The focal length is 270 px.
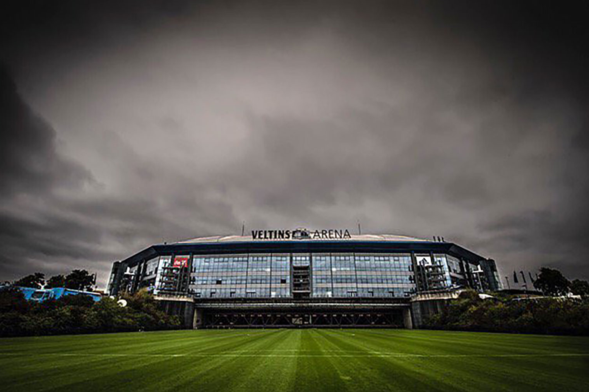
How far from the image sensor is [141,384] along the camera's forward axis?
753cm

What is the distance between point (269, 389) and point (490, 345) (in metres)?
17.7

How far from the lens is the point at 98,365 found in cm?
1042

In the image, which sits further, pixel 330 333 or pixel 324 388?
pixel 330 333

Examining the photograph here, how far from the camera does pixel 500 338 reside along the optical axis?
22.4m

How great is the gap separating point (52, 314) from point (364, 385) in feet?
118

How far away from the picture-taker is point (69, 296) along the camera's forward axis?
119 feet

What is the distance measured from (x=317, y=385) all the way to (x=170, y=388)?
12.8 feet

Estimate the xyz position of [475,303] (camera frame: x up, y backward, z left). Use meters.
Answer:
(-17.96, -44.27, -29.91)

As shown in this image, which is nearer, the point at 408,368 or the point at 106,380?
the point at 106,380

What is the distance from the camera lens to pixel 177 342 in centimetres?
2223

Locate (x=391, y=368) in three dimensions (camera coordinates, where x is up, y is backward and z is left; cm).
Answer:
(-631, -973, -353)

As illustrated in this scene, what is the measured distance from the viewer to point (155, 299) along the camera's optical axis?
57.7 m

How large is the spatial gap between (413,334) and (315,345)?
75.8 feet

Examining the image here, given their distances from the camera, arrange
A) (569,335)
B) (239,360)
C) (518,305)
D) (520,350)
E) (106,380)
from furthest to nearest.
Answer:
(518,305) → (569,335) → (520,350) → (239,360) → (106,380)

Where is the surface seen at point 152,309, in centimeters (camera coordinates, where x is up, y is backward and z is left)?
(-2118, -4956, 2626)

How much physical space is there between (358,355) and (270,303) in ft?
198

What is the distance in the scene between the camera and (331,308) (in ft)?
229

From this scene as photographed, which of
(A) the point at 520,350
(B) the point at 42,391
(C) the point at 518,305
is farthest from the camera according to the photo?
(C) the point at 518,305

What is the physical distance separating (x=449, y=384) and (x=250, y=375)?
19.2ft

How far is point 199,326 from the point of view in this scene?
72.4 metres

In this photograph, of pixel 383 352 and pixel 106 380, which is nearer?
pixel 106 380

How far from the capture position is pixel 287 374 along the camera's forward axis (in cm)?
892
